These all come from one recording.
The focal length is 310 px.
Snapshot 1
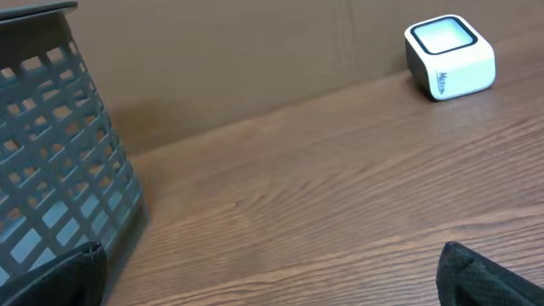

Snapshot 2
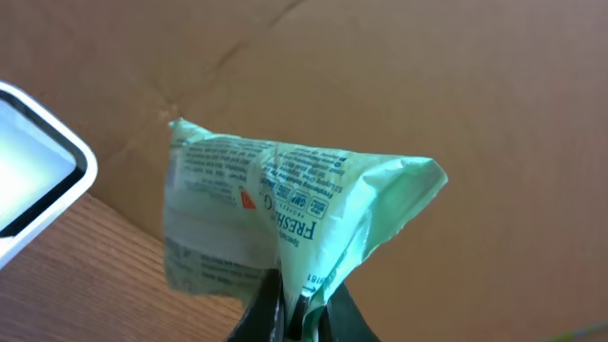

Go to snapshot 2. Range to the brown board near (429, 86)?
That's 28.1 cm.

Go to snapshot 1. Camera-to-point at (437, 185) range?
Estimated at 33.1 cm.

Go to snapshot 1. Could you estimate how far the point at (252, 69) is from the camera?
59.8 cm, roughly.

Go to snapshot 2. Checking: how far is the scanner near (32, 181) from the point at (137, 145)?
11.7 cm

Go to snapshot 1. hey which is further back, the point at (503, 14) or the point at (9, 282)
The point at (503, 14) is more distant.

